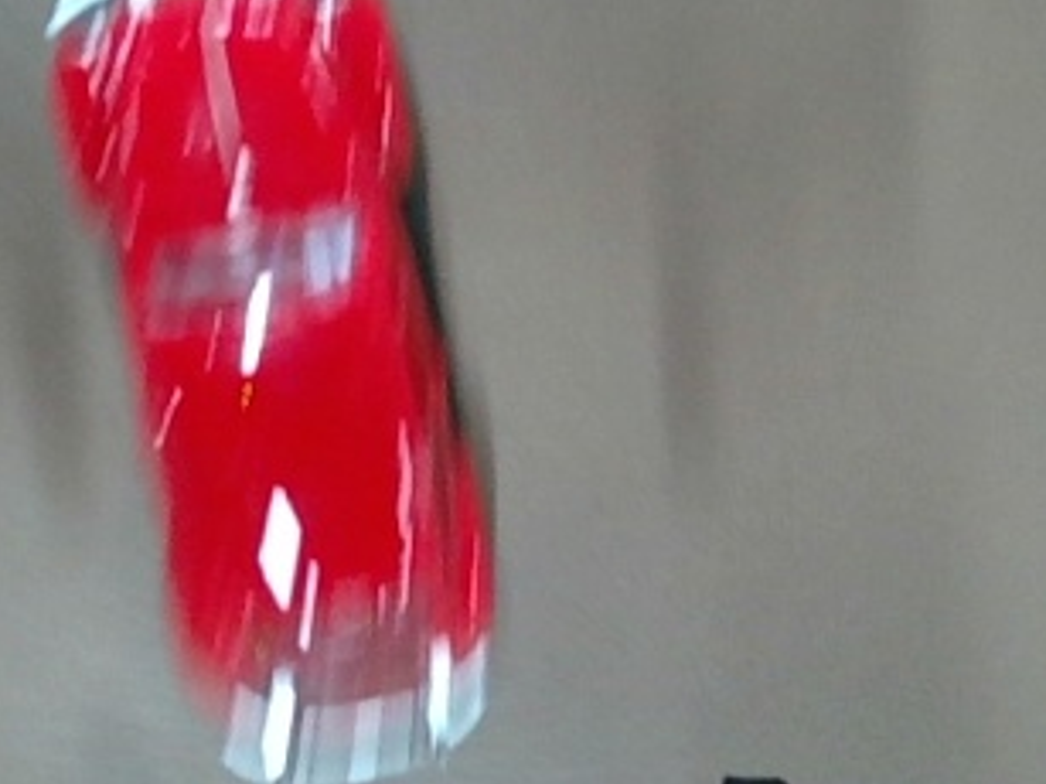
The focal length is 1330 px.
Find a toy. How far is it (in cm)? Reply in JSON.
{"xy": [284, 349], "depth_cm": 17.3}
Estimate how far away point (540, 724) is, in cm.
21.0
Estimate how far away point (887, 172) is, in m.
0.201
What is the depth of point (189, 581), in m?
0.186
